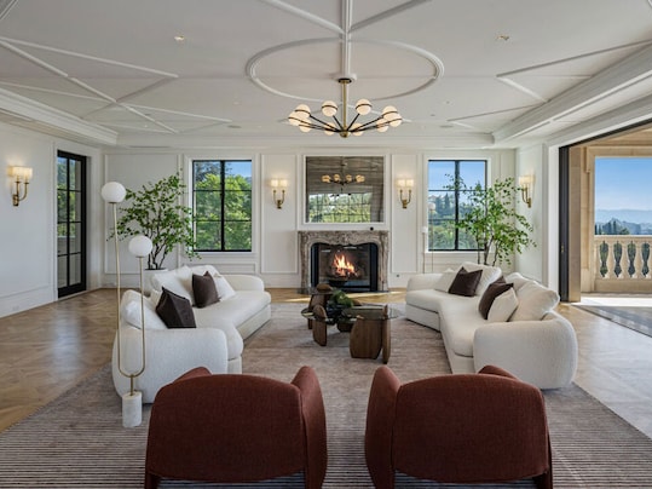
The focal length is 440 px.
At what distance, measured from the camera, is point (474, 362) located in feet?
11.9

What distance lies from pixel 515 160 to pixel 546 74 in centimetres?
443

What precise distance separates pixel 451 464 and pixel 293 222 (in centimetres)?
741

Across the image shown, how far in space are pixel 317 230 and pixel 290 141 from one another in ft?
5.95

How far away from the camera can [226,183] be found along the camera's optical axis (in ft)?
30.6

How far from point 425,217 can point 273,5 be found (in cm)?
637

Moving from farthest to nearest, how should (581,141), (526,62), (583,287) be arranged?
(583,287)
(581,141)
(526,62)

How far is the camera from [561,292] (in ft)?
24.3

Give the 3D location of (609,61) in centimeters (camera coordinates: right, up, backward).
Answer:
(279, 180, -423)

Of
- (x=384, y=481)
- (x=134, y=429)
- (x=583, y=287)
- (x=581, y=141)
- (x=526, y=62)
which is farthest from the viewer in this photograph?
(x=583, y=287)

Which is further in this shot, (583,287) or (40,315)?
(583,287)

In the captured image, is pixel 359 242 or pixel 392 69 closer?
pixel 392 69

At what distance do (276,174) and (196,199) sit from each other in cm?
176

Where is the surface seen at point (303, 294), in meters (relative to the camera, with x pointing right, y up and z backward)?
(-0.43, -0.95, -8.46)

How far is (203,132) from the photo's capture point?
8.40m

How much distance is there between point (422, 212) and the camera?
355 inches

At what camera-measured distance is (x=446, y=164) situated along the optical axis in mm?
9101

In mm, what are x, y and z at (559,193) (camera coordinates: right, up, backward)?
(3988, 878, -7383)

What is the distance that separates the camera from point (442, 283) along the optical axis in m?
6.13

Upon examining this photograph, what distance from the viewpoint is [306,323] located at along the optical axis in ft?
19.9

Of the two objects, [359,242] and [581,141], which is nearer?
[581,141]

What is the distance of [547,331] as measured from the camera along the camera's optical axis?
11.3ft

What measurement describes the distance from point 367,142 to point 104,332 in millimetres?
5494
